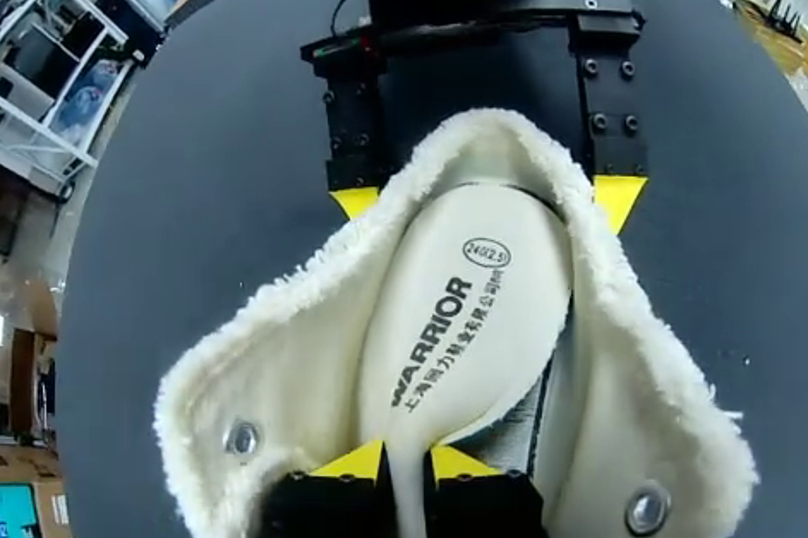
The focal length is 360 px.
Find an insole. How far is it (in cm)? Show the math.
Pixel: (467, 321)
Edges: (362, 353), (501, 415)
Apparent size = sqrt((501 - 362)^2 + (415 - 353)^2) = 152 px
Actual size: about 4.6 cm
Depth = focal length * actual size / apparent size = 360 * 4.6 / 152 = 10.9 cm
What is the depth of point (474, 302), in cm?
10.8
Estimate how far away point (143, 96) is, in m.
0.284
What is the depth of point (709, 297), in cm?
12.0
